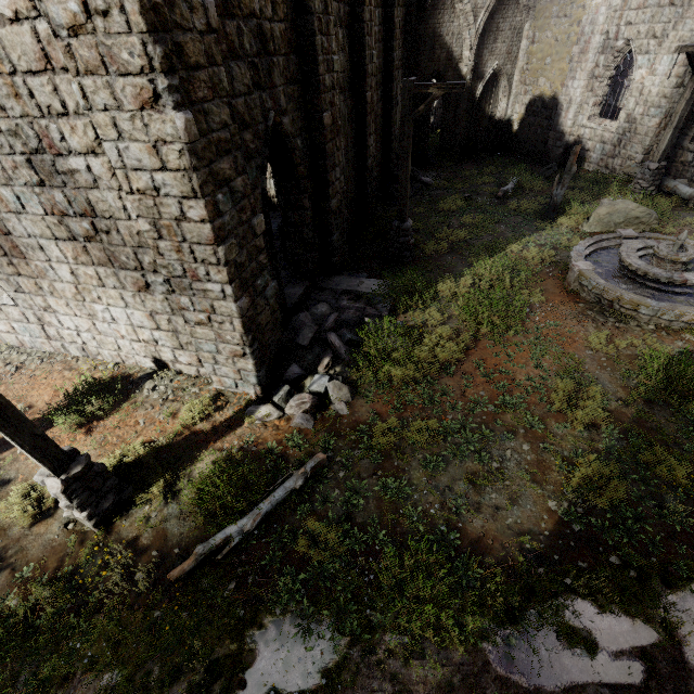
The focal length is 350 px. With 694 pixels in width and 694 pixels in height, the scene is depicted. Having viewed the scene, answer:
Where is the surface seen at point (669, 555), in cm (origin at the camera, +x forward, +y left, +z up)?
(457, -425, -275)

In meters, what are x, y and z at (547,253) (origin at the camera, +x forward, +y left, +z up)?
(10.71, -6.18, 2.90)

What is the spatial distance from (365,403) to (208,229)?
13.6ft

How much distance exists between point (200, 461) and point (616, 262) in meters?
11.1

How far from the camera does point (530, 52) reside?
1983 cm

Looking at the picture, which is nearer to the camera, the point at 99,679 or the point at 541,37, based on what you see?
the point at 99,679

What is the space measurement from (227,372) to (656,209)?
1532cm

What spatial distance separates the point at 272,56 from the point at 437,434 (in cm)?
760

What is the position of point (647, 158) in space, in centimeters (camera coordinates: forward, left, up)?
(1512, -1312, 820)

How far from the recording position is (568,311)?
8461mm

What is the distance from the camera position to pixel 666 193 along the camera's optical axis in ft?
45.5

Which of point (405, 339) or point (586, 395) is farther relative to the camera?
point (405, 339)

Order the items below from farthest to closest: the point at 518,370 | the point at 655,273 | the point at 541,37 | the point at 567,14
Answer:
1. the point at 541,37
2. the point at 567,14
3. the point at 655,273
4. the point at 518,370

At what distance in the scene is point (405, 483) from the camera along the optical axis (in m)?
5.55

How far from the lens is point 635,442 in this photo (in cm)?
562

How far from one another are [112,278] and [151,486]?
13.0ft

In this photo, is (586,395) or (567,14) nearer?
(586,395)

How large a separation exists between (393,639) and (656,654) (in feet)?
9.44

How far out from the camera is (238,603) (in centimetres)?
461

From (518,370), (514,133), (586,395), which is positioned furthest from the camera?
(514,133)

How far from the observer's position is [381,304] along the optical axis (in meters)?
9.34

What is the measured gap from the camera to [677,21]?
12.9 meters

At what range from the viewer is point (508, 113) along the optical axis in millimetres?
22172
